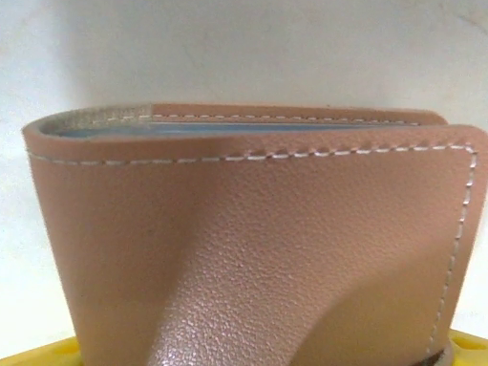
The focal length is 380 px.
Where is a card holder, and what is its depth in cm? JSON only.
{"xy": [261, 265], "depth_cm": 5.8}
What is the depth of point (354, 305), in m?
0.063
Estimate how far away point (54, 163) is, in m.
0.052
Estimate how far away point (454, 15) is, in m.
0.076
